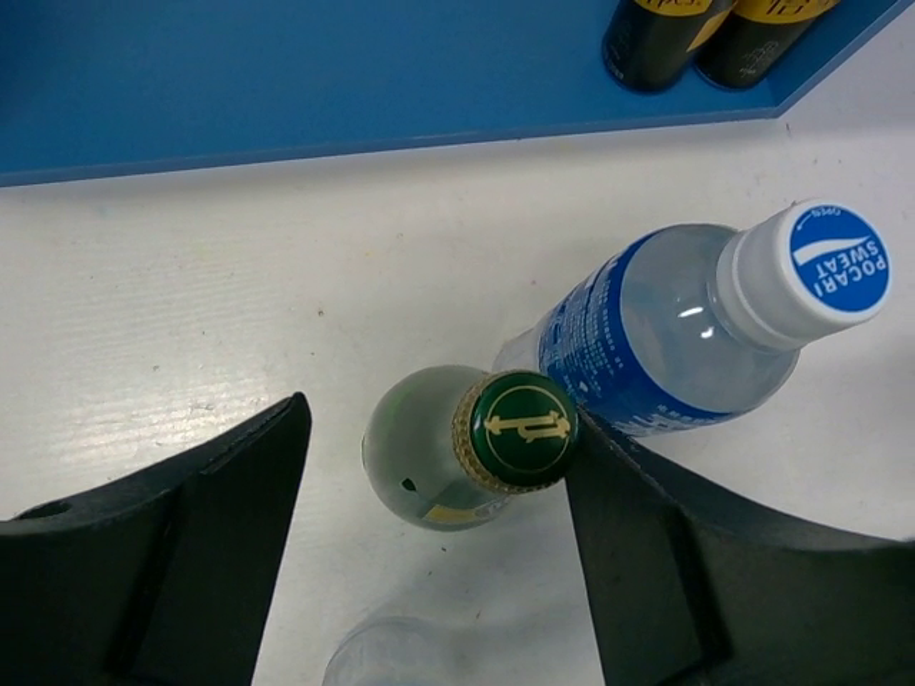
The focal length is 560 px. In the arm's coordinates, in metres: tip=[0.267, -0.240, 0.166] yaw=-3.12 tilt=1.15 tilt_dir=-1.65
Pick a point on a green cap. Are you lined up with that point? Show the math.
Green cap: at (516, 420)
Where the gripper would land if lowered straight down: (433, 413)
Error right in the image ~ 0.013 m
Error up in the image ~ -0.005 m
Image right, in the arm's axes = (cos(yaw), sin(yaw)) = (cos(-3.12), sin(-3.12)) = (-1.000, -0.022)
Image up, in the arm's axes = (-sin(yaw), cos(yaw)) = (0.022, -1.000)
Move = error right * image right + error up * image up = 0.013 * (-1.000, -0.022) + (-0.005) * (0.022, -1.000) = (-0.013, 0.005) m
New position = tip + move = (0.267, -0.240) + (-0.013, 0.005) = (0.254, -0.235) m
Distance to move = sqrt((-0.013)**2 + 0.005**2) = 0.014 m
Lined up (within 0.02 m)? 0.014 < 0.02, so yes
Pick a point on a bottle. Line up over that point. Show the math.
Bottle: at (691, 327)
Where the gripper would land if lowered straight down: (433, 413)
Error right in the image ~ 0.063 m
Error up in the image ~ 0.021 m
Image right, in the arm's axes = (cos(yaw), sin(yaw)) = (cos(-3.12), sin(-3.12)) = (-1.000, -0.022)
Image up, in the arm's axes = (-sin(yaw), cos(yaw)) = (0.022, -1.000)
Move = error right * image right + error up * image up = 0.063 * (-1.000, -0.022) + 0.021 * (0.022, -1.000) = (-0.063, -0.022) m
New position = tip + move = (0.267, -0.240) + (-0.063, -0.022) = (0.204, -0.262) m
Distance to move = sqrt((-0.063)**2 + (-0.022)**2) = 0.067 m
Lined up before the move (within 0.02 m)? 0.067 >= 0.02, so no
